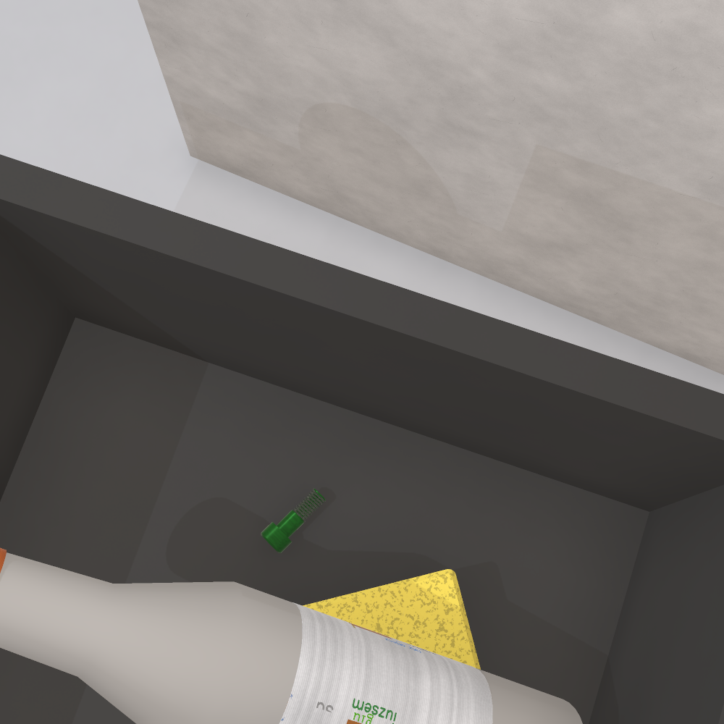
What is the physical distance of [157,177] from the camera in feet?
4.411

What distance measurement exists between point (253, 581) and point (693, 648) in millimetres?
199

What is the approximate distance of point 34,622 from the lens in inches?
14.63

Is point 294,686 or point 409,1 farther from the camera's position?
point 409,1

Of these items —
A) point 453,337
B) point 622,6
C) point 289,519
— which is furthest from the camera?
point 622,6

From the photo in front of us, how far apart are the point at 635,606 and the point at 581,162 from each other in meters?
0.541

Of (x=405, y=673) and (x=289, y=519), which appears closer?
(x=405, y=673)

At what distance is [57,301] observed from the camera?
0.504 metres

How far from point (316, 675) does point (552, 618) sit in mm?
155

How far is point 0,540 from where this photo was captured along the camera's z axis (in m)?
0.513

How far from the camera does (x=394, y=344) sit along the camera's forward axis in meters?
0.381

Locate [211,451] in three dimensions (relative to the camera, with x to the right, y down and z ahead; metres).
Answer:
(-0.067, 0.040, 0.523)

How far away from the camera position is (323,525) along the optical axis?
516mm

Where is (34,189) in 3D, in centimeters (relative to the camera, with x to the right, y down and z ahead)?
(-10.4, -5.5, 37.2)

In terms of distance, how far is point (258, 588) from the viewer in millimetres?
510

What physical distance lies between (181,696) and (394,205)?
89.8 cm

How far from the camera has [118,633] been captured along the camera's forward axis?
0.378 meters
